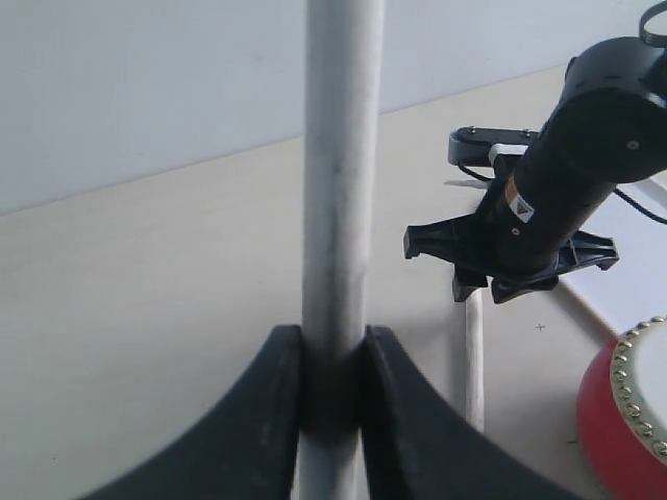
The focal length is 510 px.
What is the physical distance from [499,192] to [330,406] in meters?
0.30

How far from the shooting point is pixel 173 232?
0.60m

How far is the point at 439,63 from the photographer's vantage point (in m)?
0.71

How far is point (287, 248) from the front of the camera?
570mm

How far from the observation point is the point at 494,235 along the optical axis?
37.4 cm

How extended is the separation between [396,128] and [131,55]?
1.127 ft

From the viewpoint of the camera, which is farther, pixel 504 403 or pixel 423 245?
pixel 504 403

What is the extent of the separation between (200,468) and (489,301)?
47.5 cm

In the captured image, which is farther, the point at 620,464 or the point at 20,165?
the point at 20,165

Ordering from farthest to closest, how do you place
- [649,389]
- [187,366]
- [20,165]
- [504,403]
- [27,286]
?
[20,165] → [27,286] → [187,366] → [504,403] → [649,389]

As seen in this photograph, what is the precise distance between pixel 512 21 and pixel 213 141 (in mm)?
433

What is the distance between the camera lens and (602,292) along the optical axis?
1.648 feet

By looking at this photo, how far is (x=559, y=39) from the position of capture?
74.9 centimetres

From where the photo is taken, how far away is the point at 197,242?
587 mm

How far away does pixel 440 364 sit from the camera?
18.23 inches

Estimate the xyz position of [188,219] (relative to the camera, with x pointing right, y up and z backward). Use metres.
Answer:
(-0.171, 0.009, -0.613)

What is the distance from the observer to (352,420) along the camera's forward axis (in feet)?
0.35

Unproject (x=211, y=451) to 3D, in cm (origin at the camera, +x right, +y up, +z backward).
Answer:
(-1.6, -3.0, -6.9)

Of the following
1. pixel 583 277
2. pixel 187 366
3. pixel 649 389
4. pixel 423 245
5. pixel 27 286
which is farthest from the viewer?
pixel 27 286

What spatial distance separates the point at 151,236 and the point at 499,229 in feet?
1.32

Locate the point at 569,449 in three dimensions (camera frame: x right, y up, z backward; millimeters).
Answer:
(186, -174, -406)

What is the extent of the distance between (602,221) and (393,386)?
1.823 feet

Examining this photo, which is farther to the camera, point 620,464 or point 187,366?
point 187,366
